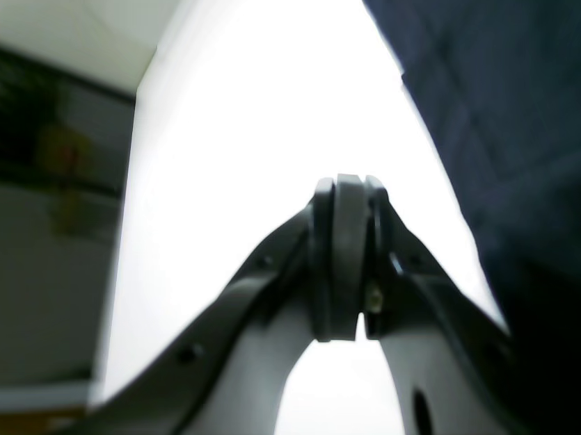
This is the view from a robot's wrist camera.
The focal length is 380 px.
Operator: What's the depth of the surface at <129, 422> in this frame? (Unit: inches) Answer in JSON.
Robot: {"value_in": 2.1}
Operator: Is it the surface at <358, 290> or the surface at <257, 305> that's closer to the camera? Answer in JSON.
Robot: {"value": "surface at <257, 305>"}
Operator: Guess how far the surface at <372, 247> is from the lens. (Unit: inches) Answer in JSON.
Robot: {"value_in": 3.7}
